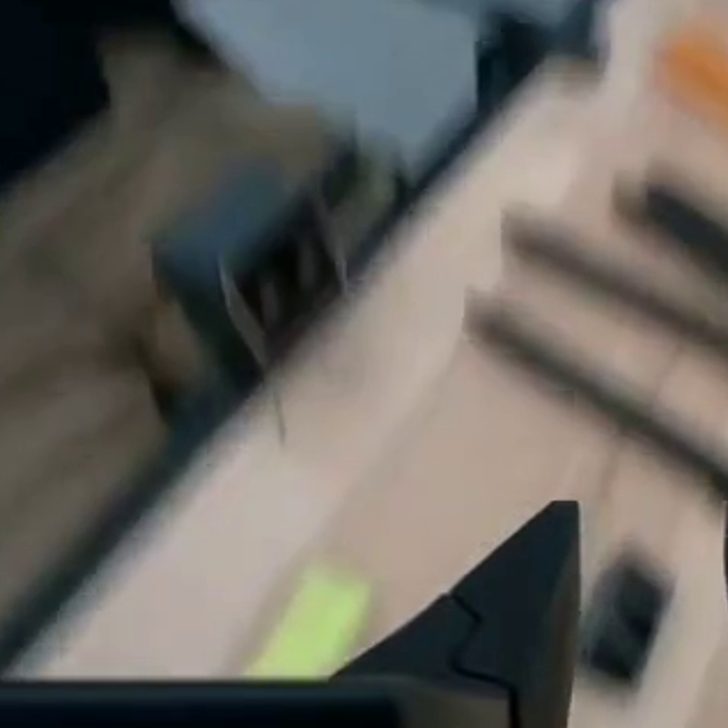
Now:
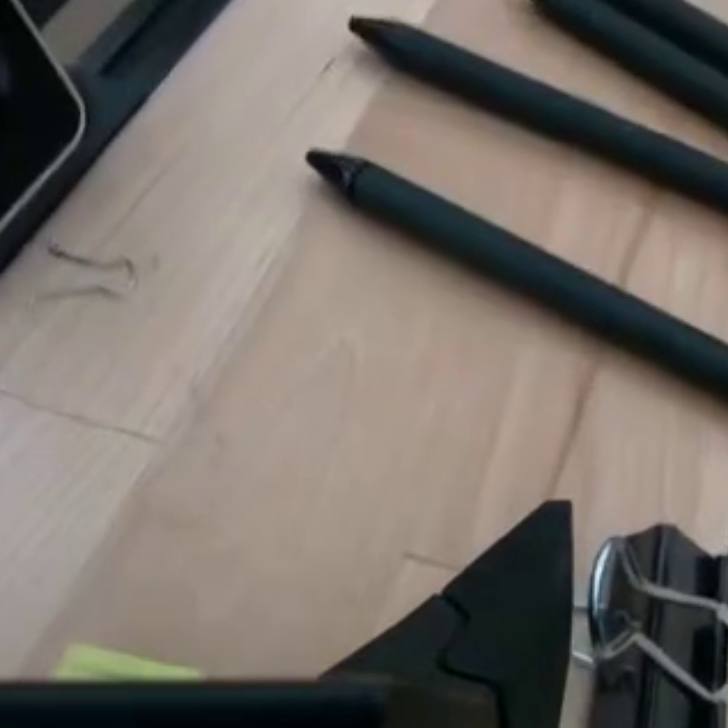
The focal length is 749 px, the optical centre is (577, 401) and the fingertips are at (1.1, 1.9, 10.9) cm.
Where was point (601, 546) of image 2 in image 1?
[610, 560]
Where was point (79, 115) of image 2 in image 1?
[335, 277]
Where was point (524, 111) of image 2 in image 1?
[604, 279]
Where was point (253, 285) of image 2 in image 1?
[425, 381]
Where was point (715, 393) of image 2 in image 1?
[699, 469]
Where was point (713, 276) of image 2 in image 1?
[716, 394]
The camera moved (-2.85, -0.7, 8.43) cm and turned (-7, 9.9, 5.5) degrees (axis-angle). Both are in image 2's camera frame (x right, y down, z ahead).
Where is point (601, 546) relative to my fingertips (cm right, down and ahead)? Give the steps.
In image 1: (610, 560)
Lens distortion: small
Without the rotation = (610, 560) rotated by (7, -9.9, -5.5) degrees = (491, 469)
Shift in x = 491 - 601 = -110 px
Pixels from centre = 491 - 577 = -86 px
Depth = (focal length * move right - pixels from centre * move ahead) / shift = (749 * (-2.85) - (-86) * 8.43) / (-110) = (-2134.65 - (-724.98)) / (-110) = -1409.67 / (-110) = 12.8 cm
Right of the camera = (x - centre x) * depth / focal length = (601 - 577) * 12.8 / 749 = 0.4 cm
Down from the camera = (y - centre y) * depth / focal length = (546 - 401) * 12.8 / 749 = 2.5 cm
Offset = (right, down, depth) - fingertips = (0.4, 2.5, 12.8) - (1.1, 1.9, 10.9) = (-0.7, 0.6, 1.9) cm
Between the fingers? maybe
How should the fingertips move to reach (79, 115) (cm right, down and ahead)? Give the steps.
In image 1: (335, 277)
Lens distortion: small
Without the rotation = (335, 277) rotated by (7, -9.9, -5.5) degrees = (156, 200)
Shift in y = 200 - 115 = 85 px
Pixels from centre = 200 - 401 = -201 px
Depth = (focal length * move down - pixels from centre * move ahead) / shift = (749 * (-0.7) - (-201) * 8.43) / 85 = (-524.3 - (-1694.43)) / 85 = 1170.13 / 85 = 13.8 cm
Right of the camera = (x - centre x) * depth / focal length = (79 - 577) * 13.8 / 749 = -9.2 cm
Down from the camera = (y - centre y) * depth / focal length = (115 - 401) * 13.8 / 749 = -5.3 cm
Offset = (right, down, depth) - fingertips = (-9.2, -5.3, 13.8) - (1.1, 1.9, 10.9) = (-10.3, -7.2, 2.9) cm
Between the fingers? no
